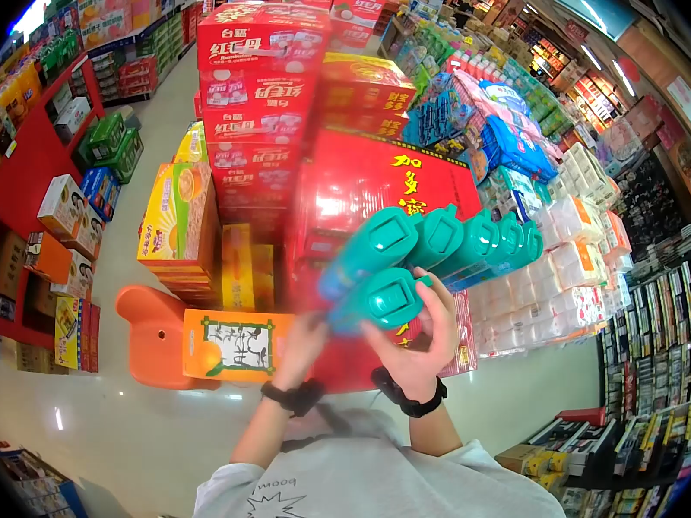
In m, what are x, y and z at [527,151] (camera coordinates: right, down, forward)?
(1.145, -0.679, 1.277)

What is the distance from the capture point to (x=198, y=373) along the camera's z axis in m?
0.630

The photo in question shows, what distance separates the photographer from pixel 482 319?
1.252 meters

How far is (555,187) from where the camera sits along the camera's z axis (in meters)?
1.294

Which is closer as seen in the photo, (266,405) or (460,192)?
(266,405)

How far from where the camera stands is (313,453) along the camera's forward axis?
0.967 feet

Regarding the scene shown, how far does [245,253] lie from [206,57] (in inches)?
27.37

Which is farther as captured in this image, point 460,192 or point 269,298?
point 269,298

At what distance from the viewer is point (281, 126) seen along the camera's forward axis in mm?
611

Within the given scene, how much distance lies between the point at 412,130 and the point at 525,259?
191.3 cm

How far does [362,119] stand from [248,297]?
2.340 feet

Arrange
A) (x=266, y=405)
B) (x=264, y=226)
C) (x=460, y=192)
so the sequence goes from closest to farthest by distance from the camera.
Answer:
1. (x=266, y=405)
2. (x=460, y=192)
3. (x=264, y=226)

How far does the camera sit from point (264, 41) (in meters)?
0.370

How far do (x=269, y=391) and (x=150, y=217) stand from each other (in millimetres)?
634

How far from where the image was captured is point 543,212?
37.55 inches

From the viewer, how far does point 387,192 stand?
51.1cm

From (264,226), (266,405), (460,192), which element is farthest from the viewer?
(264,226)

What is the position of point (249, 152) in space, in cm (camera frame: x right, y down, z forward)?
(-27.4, -30.4, 67.9)

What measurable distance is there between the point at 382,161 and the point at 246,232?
2.066 feet

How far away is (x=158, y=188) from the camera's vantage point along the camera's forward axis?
0.665 metres

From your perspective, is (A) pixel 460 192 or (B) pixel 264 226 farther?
(B) pixel 264 226

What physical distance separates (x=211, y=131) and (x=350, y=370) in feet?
2.170

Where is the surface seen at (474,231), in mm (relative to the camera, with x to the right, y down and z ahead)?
(171, -37, 322)
